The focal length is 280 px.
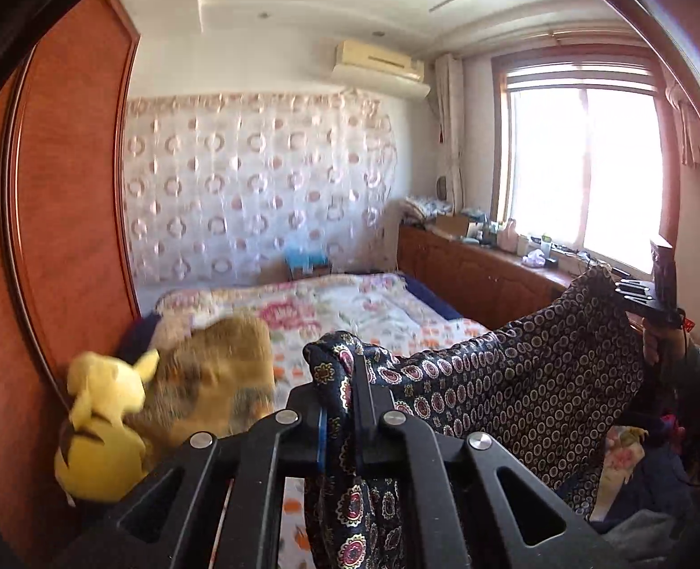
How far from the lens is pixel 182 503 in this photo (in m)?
0.039

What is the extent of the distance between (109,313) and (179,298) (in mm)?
470

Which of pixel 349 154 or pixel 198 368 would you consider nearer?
pixel 198 368

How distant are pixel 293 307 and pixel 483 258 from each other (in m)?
1.227

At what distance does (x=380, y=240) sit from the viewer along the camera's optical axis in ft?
7.768

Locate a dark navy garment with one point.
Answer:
[519,390]

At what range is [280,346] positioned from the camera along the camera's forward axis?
95.4 cm

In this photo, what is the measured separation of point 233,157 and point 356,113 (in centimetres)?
103.1

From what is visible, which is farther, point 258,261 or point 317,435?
point 258,261

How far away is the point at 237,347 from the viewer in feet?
1.327

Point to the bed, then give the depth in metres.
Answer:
(371, 309), 1.279 metres

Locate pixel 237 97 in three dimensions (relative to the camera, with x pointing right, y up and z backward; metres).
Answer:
(-0.793, 1.367, -1.541)

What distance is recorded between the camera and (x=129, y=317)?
35.01 inches

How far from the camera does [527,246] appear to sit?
1570 millimetres

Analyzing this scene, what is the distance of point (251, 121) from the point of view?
1654 mm

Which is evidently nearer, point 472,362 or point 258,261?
point 472,362

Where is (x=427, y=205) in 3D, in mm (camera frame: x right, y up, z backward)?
(636, 652, -2155)

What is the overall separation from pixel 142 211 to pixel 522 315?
8.525 feet

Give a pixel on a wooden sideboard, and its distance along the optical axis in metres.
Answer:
(474, 273), 1.718 metres

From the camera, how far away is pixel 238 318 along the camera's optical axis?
1.489ft

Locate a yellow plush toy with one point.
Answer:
(101, 435)
